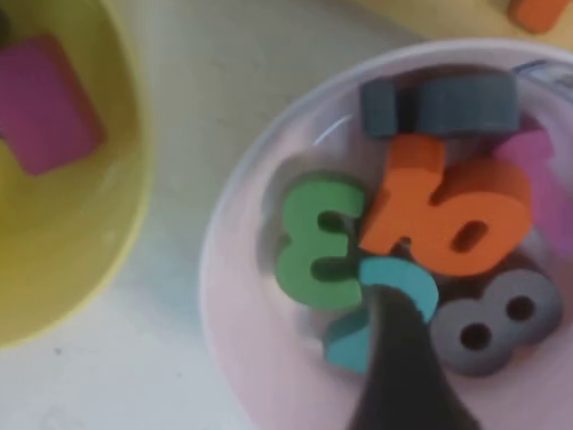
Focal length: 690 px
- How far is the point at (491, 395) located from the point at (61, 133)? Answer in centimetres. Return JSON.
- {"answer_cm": 14.6}
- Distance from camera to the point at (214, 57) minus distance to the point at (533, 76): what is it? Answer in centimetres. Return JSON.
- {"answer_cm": 3.1}
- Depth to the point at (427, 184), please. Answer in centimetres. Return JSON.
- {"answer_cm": 17.8}
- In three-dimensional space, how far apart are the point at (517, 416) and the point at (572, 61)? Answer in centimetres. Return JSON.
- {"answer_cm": 10.7}
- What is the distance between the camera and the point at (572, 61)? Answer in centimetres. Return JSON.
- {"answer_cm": 14.5}
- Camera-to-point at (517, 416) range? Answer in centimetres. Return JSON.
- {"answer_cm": 20.3}
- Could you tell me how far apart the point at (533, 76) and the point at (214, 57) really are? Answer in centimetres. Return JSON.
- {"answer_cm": 8.3}
